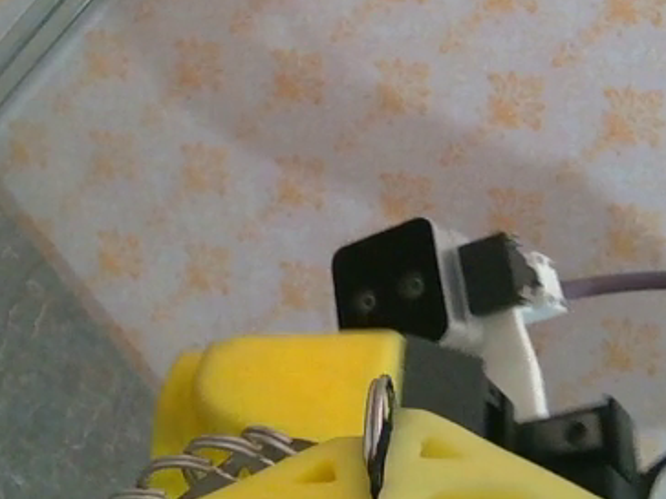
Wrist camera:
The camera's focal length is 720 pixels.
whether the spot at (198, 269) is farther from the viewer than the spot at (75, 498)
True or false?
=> True
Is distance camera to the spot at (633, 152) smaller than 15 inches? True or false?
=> False
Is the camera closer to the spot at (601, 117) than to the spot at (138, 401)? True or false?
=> True
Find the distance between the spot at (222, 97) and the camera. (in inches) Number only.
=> 25.4
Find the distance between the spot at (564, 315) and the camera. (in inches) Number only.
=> 23.4
